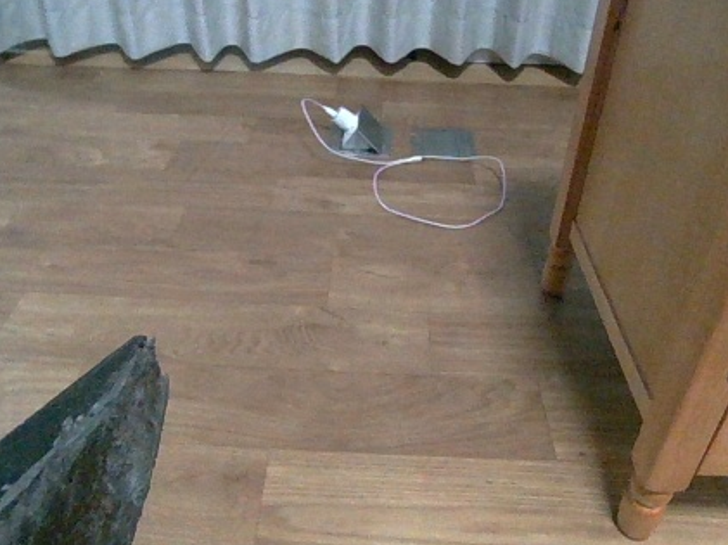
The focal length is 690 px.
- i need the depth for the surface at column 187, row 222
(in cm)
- Approx. 112.0 centimeters.
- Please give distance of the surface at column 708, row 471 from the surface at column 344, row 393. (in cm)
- Approx. 40.2 centimeters.
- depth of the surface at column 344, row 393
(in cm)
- Approx. 84.0 centimeters.
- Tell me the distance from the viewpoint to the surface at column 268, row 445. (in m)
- Approx. 0.773 meters.
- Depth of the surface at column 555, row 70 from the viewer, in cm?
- Approx. 170.0 centimeters.
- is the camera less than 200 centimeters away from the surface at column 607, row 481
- Yep.
